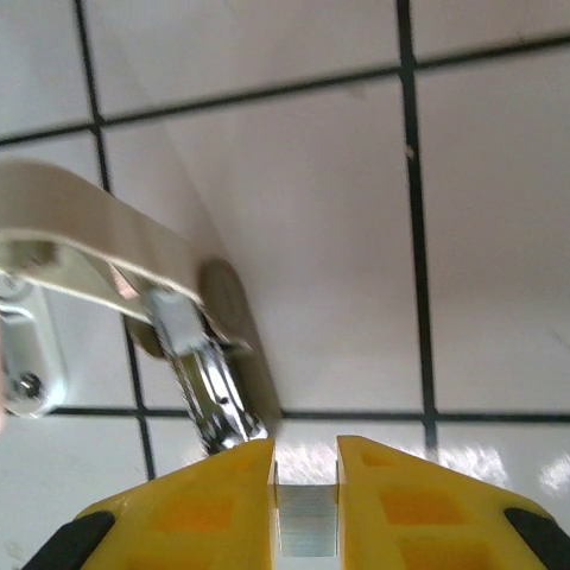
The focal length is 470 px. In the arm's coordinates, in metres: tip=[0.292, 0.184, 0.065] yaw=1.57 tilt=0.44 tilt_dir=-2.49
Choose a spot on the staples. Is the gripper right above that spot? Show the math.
Staples: pixel (306, 529)
Where the gripper would land: (352, 379)
Error right in the picture ~ 0.000 m
Error up in the picture ~ -0.014 m
Picture right, in the arm's axes = (cos(yaw), sin(yaw)) = (cos(1.57), sin(1.57)) = (0.001, 1.000)
Picture up, in the arm's axes = (-sin(yaw), cos(yaw)) = (-1.000, 0.001)
Move = error right * picture right + error up * picture up = 0.000 * (0.001, 1.000) + (-0.014) * (-1.000, 0.001) = (0.014, 0.000) m
Goal = tip + move = (0.292, 0.184) + (0.014, 0.000) = (0.306, 0.184) m
Distance to move = sqrt(0.014**2 + 0.000**2) = 0.014 m
Lined up (within 0.02 m)? 0.014 < 0.02, so yes
